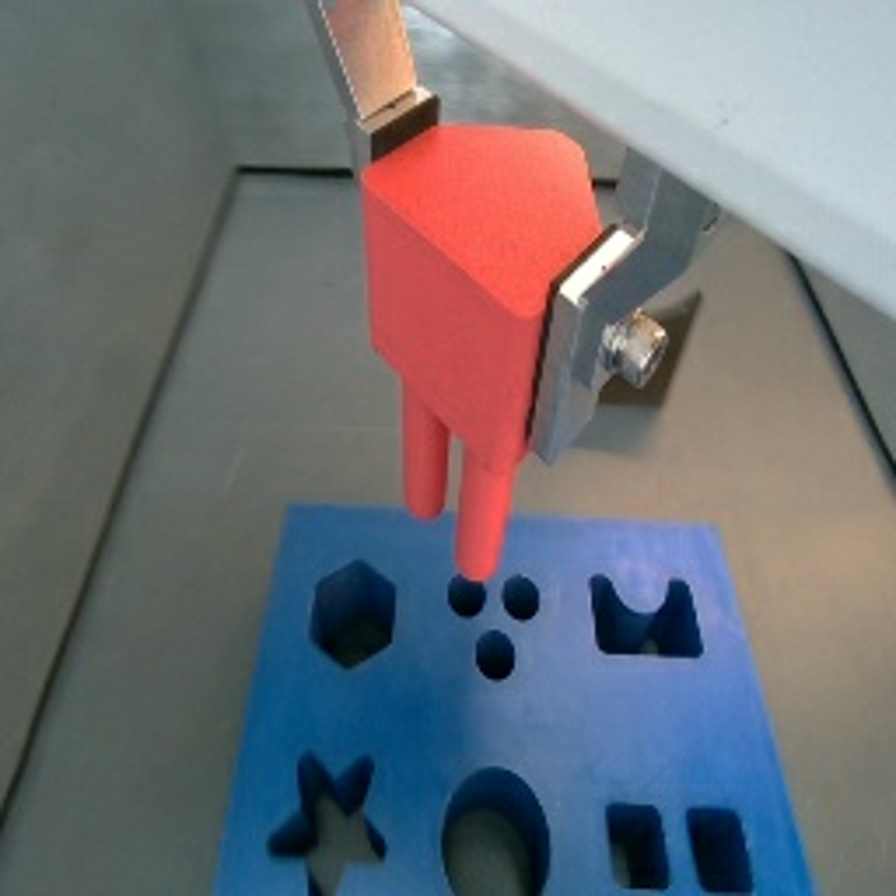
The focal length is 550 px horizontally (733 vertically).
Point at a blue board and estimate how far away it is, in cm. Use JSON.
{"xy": [600, 694], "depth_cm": 24.4}
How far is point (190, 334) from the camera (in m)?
0.425
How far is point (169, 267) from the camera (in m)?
0.428
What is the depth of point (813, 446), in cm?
38.7
